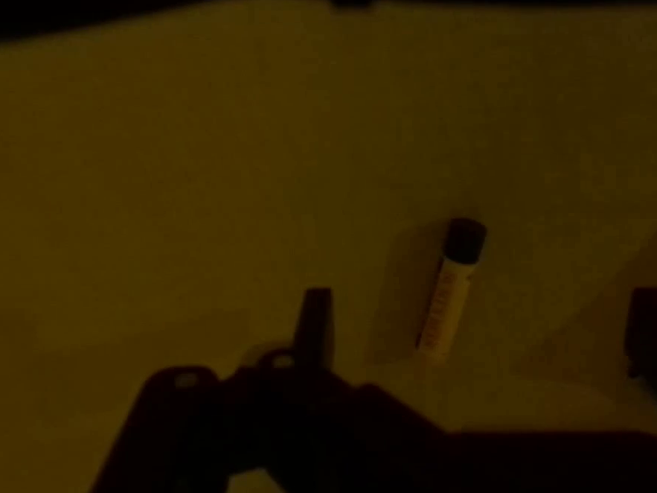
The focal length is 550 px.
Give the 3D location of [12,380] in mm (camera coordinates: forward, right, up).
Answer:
(298, -162, -69)

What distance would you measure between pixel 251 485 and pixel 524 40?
268 millimetres

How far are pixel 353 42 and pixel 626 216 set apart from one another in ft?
0.45

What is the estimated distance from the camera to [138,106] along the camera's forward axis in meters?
0.23

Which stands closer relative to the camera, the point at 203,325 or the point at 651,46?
the point at 651,46

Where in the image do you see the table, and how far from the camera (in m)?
[125,210], 0.251 m

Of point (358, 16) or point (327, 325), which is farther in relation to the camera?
point (358, 16)

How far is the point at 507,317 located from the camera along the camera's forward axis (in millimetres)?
253

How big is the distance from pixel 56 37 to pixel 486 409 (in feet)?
0.84

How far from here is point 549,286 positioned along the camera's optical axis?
0.801ft

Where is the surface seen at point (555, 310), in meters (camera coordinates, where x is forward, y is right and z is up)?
(0.248, 0.107, -0.030)

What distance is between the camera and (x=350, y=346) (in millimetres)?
269

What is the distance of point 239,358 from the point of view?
27.6cm

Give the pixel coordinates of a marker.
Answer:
(452, 290)

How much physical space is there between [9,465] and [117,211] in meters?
0.18

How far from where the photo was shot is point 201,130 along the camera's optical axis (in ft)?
0.76

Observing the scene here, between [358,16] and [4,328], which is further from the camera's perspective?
[4,328]

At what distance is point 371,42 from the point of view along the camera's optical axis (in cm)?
21.3

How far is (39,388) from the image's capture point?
0.30 metres
